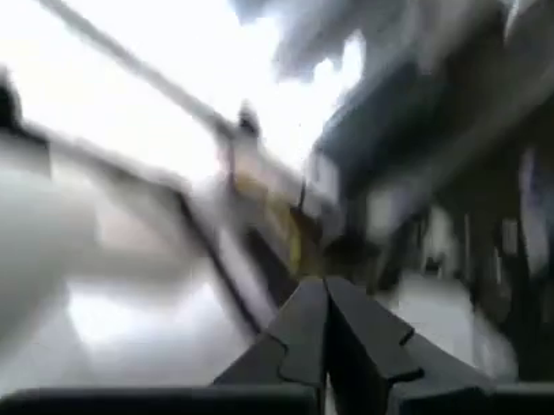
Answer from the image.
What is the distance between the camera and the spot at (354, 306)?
3 in.
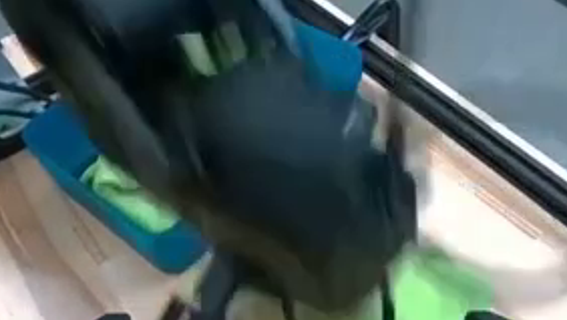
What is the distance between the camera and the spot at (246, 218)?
9 in.
